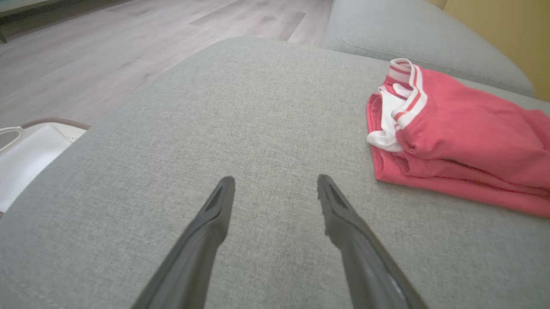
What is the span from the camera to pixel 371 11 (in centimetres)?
70.6

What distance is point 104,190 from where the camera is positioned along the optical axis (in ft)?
0.53

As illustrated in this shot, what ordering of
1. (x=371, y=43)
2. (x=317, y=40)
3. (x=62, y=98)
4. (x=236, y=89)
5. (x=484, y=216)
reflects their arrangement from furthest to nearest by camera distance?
(x=317, y=40) → (x=62, y=98) → (x=371, y=43) → (x=236, y=89) → (x=484, y=216)

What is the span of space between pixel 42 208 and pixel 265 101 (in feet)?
0.71

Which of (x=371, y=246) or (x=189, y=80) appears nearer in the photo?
(x=371, y=246)

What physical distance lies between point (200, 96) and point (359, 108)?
0.597ft

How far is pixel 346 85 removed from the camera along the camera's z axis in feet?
0.89

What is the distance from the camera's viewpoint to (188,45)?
4.078 feet

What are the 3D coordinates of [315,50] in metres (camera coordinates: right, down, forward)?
(0.073, -0.201, 0.370)

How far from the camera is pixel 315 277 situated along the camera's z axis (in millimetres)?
131

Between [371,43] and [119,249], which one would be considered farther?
[371,43]

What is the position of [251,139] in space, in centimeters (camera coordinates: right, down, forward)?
(-2.1, -2.2, 19.5)

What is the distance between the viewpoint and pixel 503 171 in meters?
0.15

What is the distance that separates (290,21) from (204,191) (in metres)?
2.04

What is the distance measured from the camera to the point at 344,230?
0.08m

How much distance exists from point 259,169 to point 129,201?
0.10 m

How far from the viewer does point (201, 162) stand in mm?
178

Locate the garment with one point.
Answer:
[455, 137]
